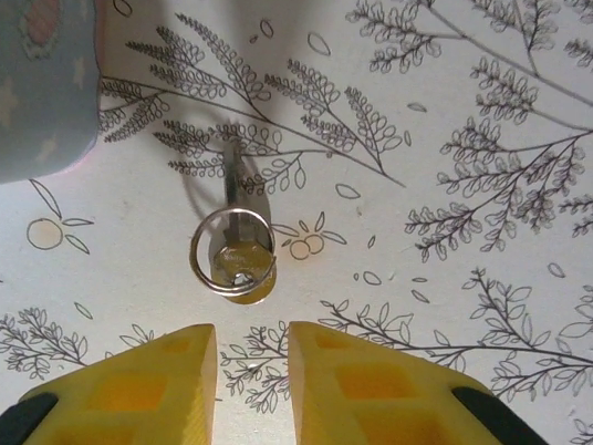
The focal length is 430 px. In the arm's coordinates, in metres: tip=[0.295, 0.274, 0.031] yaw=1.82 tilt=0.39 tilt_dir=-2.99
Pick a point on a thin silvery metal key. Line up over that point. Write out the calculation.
Thin silvery metal key: pixel (235, 247)
Going straight down, the gripper lands at: (249, 316)
Error right in the image: about -0.004 m
Error up in the image: about 0.018 m
Image right, in the arm's axes = (cos(yaw), sin(yaw)) = (cos(1.82), sin(1.82)) = (-0.247, 0.969)
Image up, in the arm's axes = (-sin(yaw), cos(yaw)) = (-0.969, -0.247)
Move = error right * image right + error up * image up = -0.004 * (-0.247, 0.969) + 0.018 * (-0.969, -0.247) = (-0.016, -0.008) m
Target = tip + move = (0.295, 0.274) + (-0.016, -0.008) = (0.279, 0.266) m
Length of the move = sqrt((-0.016)^2 + (-0.008)^2) = 0.018 m
Lined up already (within 0.02 m)? 0.018 < 0.02, so yes
